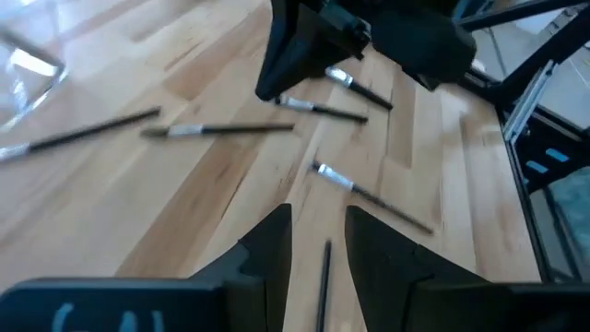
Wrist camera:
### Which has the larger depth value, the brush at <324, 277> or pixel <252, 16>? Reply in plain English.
Checking the brush at <324, 277> against pixel <252, 16>, the farther from the camera turns out to be pixel <252, 16>.

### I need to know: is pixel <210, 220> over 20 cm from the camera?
yep

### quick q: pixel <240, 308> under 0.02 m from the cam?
nope

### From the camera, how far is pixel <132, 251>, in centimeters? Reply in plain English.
The range from the camera to pixel <132, 251> is 21.0 cm.

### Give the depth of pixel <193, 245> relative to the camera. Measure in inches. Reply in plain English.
Pixel <193, 245> is at a depth of 9.0 in.

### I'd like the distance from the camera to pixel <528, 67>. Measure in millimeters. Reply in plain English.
Measured from the camera, pixel <528, 67> is 534 mm away.

